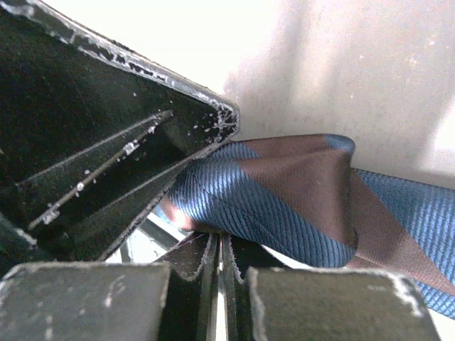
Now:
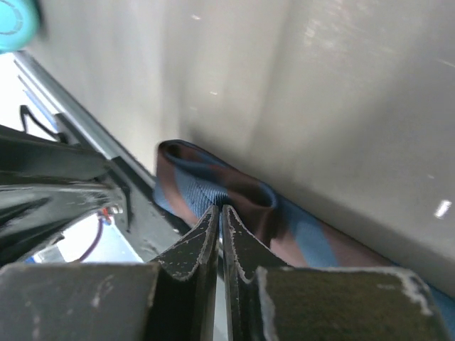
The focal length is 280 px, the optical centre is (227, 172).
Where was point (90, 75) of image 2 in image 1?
hidden
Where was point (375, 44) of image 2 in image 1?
out of view
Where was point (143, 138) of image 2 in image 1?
hidden
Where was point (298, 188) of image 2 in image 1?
[402, 156]
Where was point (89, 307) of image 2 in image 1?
on the gripper
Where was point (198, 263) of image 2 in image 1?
on the gripper
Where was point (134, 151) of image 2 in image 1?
hidden
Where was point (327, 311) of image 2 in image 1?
on the gripper
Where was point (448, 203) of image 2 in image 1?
out of view
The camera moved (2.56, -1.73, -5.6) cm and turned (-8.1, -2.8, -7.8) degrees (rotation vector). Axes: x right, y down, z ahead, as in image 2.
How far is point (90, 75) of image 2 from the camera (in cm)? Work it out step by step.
In image 1: hidden, so can't triangulate
Depth by eye ≈ 27.7 cm
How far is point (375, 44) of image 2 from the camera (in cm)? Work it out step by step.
In image 1: out of view, so can't triangulate
Depth by eye ≈ 9.3 cm
